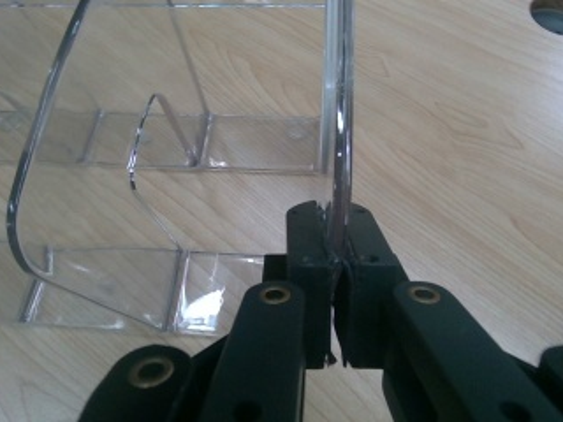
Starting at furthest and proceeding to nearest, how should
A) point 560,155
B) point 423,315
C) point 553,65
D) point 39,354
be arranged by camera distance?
1. point 553,65
2. point 560,155
3. point 39,354
4. point 423,315

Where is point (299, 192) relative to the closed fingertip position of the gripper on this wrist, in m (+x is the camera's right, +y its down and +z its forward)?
(0.000, -0.018, 0.121)

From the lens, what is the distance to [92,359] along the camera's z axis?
0.656 feet

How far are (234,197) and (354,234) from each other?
152 millimetres

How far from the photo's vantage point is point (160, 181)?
243 millimetres

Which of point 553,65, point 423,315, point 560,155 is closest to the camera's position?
point 423,315

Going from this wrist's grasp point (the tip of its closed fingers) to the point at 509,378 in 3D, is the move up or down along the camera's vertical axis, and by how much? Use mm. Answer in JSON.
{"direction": "down", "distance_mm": 16}

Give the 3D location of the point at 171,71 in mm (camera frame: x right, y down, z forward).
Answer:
(-81, -103, 283)

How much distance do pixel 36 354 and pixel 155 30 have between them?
242 millimetres

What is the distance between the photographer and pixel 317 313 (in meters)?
0.08

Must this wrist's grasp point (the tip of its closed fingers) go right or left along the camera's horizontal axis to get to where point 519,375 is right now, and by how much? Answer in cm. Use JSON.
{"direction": "right", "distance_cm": 2.1}

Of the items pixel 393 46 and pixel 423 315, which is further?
pixel 393 46

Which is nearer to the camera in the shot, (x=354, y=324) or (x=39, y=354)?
(x=354, y=324)

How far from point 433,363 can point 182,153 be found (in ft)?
0.73

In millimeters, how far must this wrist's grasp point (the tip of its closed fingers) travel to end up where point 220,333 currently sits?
114

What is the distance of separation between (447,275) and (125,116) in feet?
0.76

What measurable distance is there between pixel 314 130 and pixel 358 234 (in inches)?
6.76

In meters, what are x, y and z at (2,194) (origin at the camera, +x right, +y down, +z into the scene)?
(-0.178, -0.011, 0.248)

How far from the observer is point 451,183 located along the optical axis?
228mm

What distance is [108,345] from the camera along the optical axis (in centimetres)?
20.2

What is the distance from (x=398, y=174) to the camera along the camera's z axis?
9.17 inches

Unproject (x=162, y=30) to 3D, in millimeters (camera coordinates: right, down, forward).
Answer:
(-93, -143, 303)

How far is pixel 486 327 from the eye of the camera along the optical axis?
0.630 ft

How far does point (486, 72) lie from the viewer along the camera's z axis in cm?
26.2

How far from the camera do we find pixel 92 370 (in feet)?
0.65

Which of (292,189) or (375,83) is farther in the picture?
(375,83)

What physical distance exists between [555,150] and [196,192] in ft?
0.74
